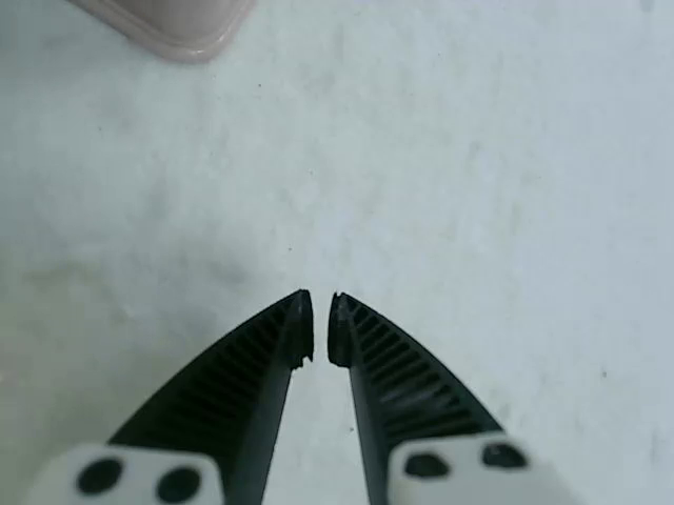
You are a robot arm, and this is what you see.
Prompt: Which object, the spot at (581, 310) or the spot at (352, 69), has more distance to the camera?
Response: The spot at (581, 310) is further.

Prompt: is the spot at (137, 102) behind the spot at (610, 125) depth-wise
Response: No.

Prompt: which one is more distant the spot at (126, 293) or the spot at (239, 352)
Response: The spot at (126, 293) is farther.

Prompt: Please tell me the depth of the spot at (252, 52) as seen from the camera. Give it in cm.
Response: It's 20.5 cm away.

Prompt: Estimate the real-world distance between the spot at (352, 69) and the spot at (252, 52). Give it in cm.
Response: 4.6 cm or so.

